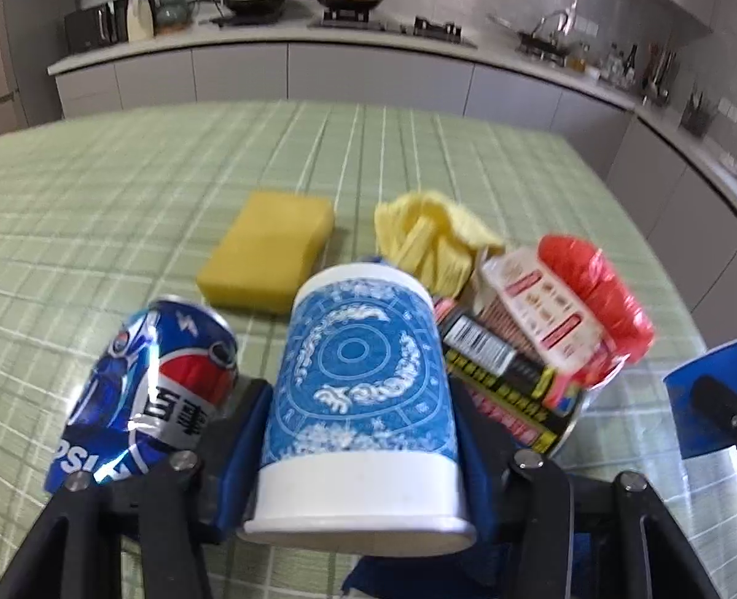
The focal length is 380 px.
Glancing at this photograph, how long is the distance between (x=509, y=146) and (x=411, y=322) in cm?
43.1

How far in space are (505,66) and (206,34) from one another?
4.227 feet

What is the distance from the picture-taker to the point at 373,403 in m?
0.084

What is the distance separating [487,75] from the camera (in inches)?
51.78

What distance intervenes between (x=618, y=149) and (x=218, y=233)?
197.5 centimetres

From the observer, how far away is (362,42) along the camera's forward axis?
1245 mm

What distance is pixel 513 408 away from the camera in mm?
152

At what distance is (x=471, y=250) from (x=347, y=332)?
0.148 metres

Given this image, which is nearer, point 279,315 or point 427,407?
point 427,407

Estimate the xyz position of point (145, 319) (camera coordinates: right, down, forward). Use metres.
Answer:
(-0.096, 0.009, 0.142)

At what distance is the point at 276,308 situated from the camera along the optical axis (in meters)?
0.220

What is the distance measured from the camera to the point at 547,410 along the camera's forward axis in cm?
14.7

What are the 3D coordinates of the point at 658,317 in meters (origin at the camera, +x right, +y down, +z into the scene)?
(0.260, 0.018, 0.263)

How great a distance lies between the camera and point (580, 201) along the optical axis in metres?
0.373

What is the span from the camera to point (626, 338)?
0.201 m

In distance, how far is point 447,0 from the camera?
1452 millimetres

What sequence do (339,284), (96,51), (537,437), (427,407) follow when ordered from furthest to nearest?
1. (96,51)
2. (537,437)
3. (339,284)
4. (427,407)

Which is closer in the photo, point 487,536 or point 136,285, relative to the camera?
point 487,536

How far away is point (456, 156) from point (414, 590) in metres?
0.399

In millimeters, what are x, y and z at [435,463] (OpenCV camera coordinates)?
(15, 36, 76)

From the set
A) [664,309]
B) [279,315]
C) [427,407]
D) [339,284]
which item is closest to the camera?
[427,407]

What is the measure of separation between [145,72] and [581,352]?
187.1 cm

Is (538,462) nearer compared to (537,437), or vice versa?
(538,462)
